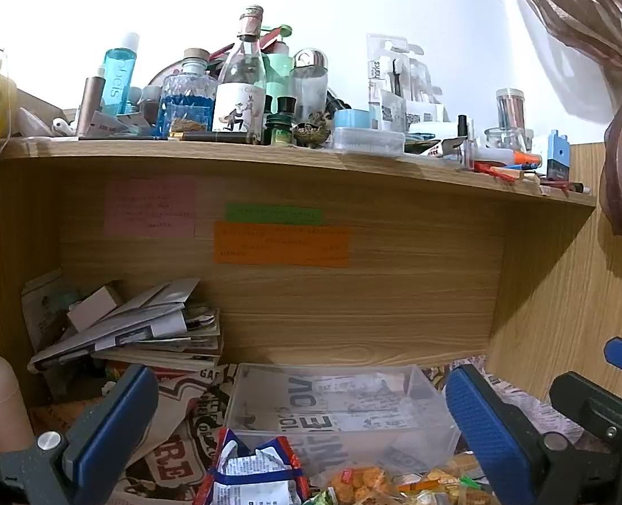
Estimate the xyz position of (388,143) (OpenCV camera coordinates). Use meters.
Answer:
(0.067, -0.095, 0.289)

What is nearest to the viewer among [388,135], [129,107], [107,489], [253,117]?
[107,489]

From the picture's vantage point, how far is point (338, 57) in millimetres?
516

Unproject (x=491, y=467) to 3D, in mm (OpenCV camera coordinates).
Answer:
(49, 57, 71)

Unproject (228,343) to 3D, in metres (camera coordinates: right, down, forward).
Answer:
(-0.131, 0.145, 0.532)

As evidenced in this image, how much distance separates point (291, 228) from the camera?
1.724 feet

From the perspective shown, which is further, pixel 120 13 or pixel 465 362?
pixel 465 362

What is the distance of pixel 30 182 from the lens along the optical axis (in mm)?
344

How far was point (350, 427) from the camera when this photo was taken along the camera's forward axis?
0.433 meters

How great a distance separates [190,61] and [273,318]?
1.274ft

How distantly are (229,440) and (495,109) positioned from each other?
0.707 m

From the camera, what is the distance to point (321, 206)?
529mm

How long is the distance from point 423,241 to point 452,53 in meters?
0.374

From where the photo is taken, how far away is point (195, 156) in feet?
0.923

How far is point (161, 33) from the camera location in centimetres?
45.3

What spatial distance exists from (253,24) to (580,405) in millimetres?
411

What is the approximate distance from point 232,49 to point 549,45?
1.968 feet

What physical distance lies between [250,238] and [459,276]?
0.377 metres

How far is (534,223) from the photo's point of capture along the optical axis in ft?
1.705

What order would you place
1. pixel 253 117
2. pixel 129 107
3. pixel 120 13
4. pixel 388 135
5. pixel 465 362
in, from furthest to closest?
pixel 465 362, pixel 120 13, pixel 129 107, pixel 253 117, pixel 388 135

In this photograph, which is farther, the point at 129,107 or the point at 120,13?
the point at 120,13

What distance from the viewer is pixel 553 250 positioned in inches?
18.49

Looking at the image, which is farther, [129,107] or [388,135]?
[129,107]
